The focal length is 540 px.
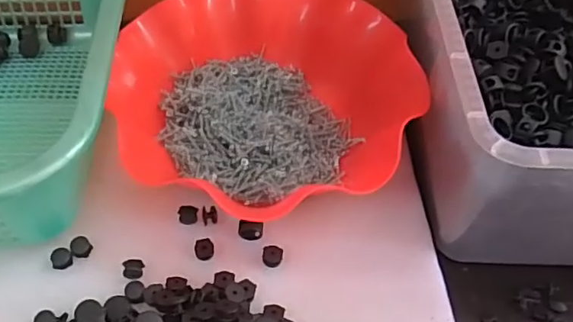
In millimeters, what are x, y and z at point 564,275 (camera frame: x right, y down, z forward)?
(187, 78, 379)

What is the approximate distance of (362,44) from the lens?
43.9cm

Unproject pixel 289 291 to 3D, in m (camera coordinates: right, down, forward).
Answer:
(0.002, 0.085, 0.348)

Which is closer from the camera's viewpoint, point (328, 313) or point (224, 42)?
point (328, 313)

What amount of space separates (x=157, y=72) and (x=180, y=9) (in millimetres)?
56

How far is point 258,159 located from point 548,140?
0.605ft

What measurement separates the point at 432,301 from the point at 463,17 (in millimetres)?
196

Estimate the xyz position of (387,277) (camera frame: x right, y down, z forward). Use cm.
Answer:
(6.7, 7.7, 36.1)

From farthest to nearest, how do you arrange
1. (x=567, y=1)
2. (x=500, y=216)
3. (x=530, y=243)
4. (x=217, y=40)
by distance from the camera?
(x=217, y=40) > (x=567, y=1) > (x=530, y=243) > (x=500, y=216)

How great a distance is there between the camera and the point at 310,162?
1.272 feet

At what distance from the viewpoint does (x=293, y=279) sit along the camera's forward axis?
0.35 meters

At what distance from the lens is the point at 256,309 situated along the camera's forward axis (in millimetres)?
332

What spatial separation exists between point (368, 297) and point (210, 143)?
0.511 feet

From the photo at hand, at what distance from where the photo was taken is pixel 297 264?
36.1cm

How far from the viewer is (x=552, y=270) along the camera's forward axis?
0.38 m

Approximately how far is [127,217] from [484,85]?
253mm

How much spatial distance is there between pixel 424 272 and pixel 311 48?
20.8 centimetres

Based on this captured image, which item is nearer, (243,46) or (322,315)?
(322,315)

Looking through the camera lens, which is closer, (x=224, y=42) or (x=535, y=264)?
(x=535, y=264)

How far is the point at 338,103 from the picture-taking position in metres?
0.45

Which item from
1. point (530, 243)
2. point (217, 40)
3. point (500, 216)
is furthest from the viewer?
point (217, 40)

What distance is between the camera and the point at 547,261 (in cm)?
37.6

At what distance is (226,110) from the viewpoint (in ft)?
1.35
